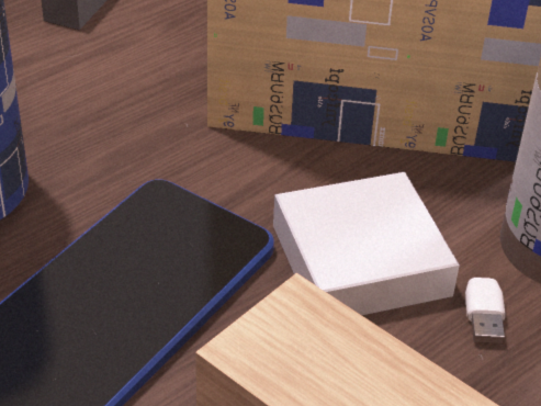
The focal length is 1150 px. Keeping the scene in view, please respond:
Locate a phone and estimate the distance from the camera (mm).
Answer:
(97, 320), 457 mm

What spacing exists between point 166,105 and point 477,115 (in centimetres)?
15.4

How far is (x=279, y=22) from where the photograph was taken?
517 mm

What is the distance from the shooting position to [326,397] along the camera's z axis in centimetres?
40.0

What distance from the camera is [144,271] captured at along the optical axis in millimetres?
478

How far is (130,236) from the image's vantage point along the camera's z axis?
493 mm

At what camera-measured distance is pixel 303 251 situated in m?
0.473

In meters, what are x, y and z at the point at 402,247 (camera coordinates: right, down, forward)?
(0.055, 0.018, 0.476)

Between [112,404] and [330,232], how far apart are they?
0.117 meters

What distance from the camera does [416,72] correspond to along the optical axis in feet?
1.722

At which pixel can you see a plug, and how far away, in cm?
[485, 309], 46.7 cm

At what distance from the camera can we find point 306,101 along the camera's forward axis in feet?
1.786

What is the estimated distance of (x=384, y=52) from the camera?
52.0cm

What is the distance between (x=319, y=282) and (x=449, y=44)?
0.426ft

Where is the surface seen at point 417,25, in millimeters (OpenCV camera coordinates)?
(65, -78, 508)
